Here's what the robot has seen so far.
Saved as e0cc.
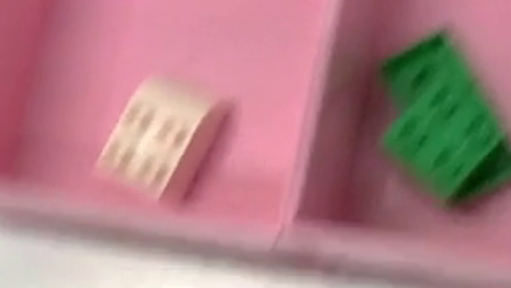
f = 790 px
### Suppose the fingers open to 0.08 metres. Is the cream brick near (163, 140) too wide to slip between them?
no

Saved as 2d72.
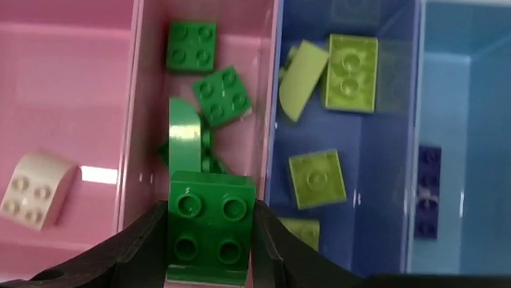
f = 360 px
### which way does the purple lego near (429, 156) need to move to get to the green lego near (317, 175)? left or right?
left

